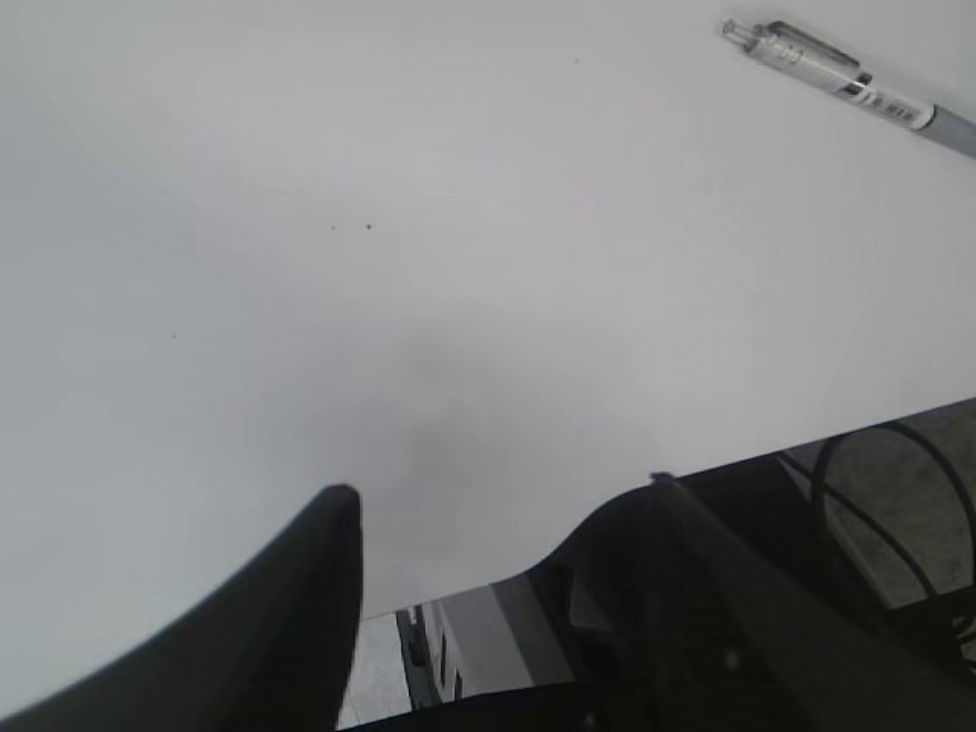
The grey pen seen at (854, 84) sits 264 mm from the gripper's fingertips.
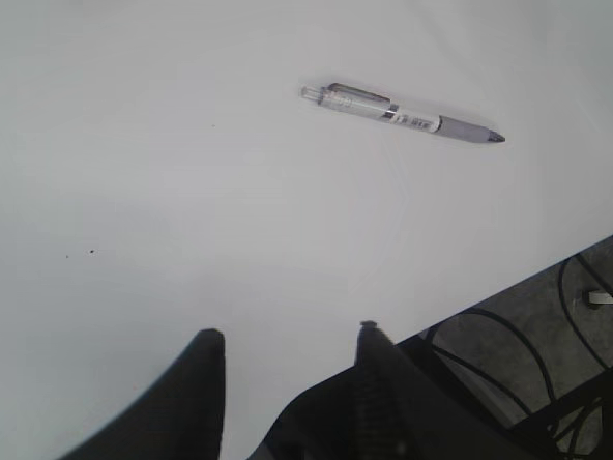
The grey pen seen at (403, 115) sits 245 mm from the gripper's fingertips.
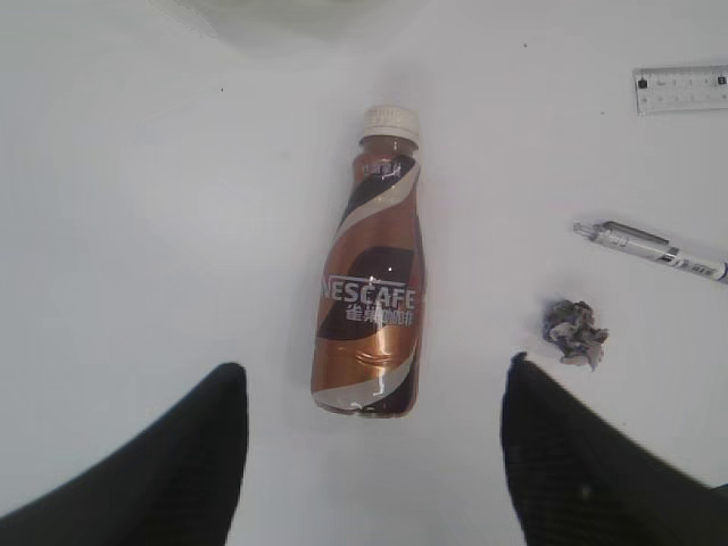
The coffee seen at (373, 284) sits 162 mm from the gripper's fingertips.
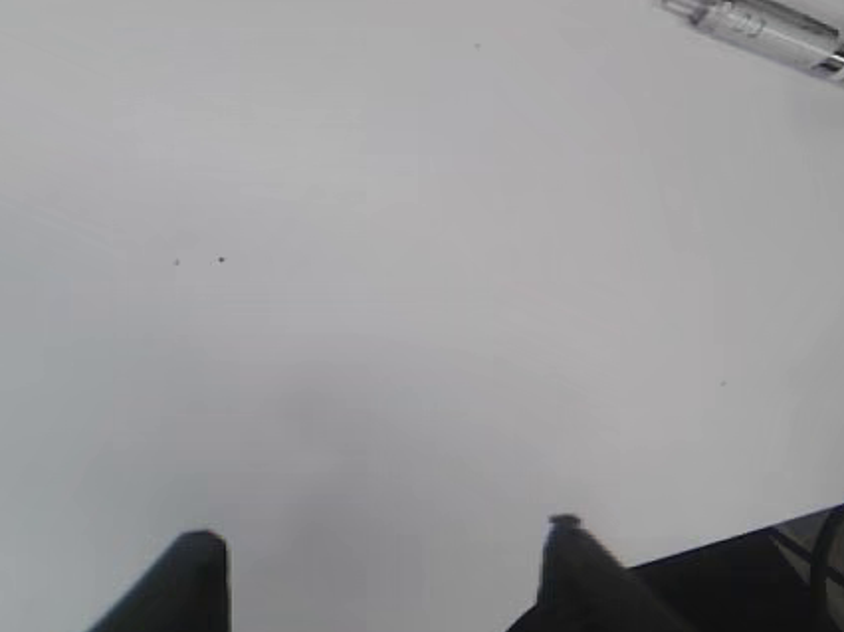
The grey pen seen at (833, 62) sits 260 mm from the gripper's fingertips.
